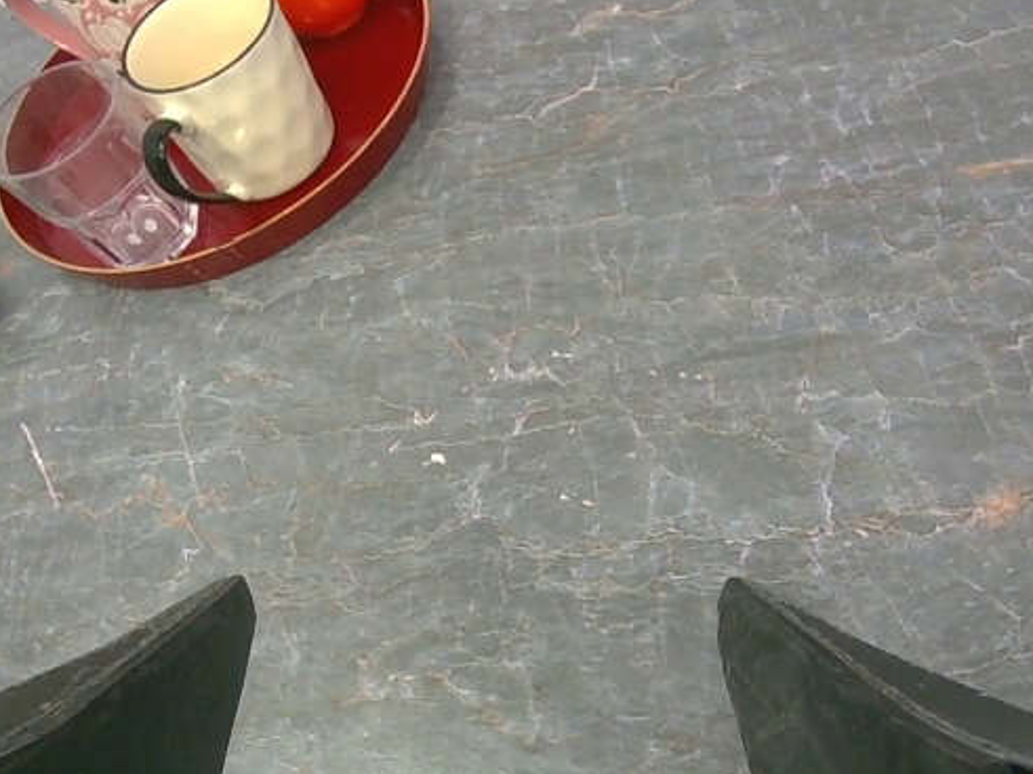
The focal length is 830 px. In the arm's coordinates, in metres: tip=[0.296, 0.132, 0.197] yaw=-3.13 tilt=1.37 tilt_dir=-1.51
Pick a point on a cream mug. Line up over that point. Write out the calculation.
Cream mug: at (215, 62)
Where the gripper would land: (616, 764)
Gap right in the picture ≈ -0.173 m
Gap up in the picture ≈ 0.350 m
Picture right, in the arm's axes = (cos(yaw), sin(yaw)) = (cos(-3.13), sin(-3.13)) = (-1.000, -0.012)
Picture up, in the arm's axes = (-sin(yaw), cos(yaw)) = (0.012, -1.000)
Move = gap right * picture right + gap up * picture up = -0.173 * (-1.000, -0.012) + 0.350 * (0.012, -1.000) = (0.177, -0.348) m
Goal = tip + move = (0.296, 0.132) + (0.177, -0.348) = (0.473, -0.216) m
Distance to move = sqrt(0.177^2 + (-0.348)^2) = 0.390 m
Lined up to begin with (within 0.02 m)? 0.390 >= 0.02, so no
